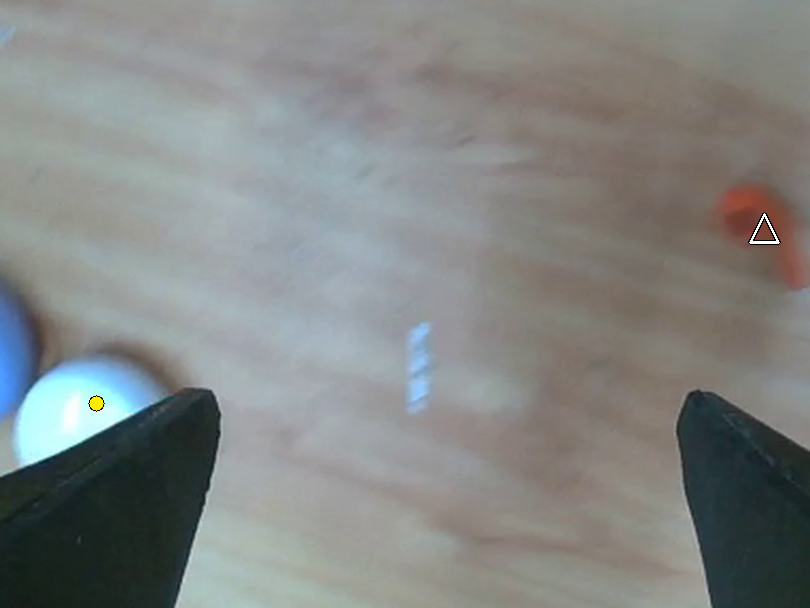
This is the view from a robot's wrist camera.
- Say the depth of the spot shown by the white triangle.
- 0.209 meters
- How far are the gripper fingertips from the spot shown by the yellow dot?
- 0.139 meters
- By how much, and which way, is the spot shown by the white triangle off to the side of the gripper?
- right 0.078 meters
